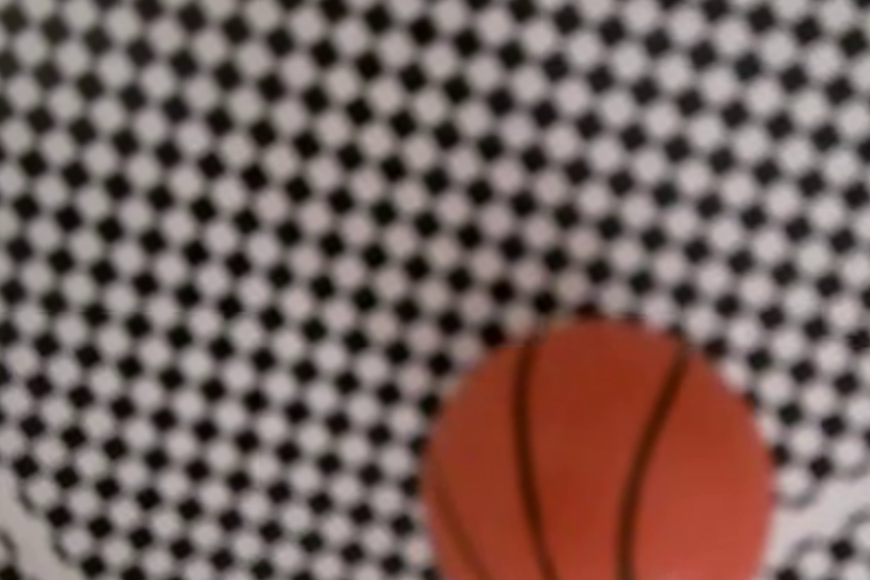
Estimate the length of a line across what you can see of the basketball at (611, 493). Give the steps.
True size ≈ 5.5 cm
Endpoints: (438, 556), (761, 440)
Size in pixels = √((761 - 438)² + (556 - 440)²) = 343 px
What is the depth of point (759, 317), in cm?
17.1
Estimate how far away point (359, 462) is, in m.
0.176
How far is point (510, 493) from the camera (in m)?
0.114
